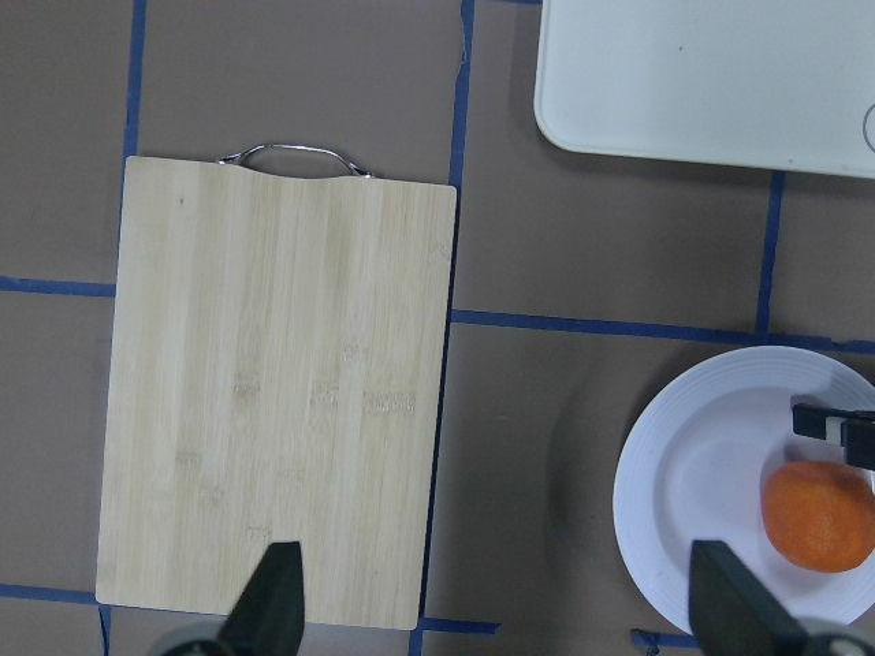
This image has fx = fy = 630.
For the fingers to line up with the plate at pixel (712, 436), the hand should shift eight inches to the right.
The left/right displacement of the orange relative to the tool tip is ten inches to the right.
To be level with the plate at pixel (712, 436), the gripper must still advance twelve inches.
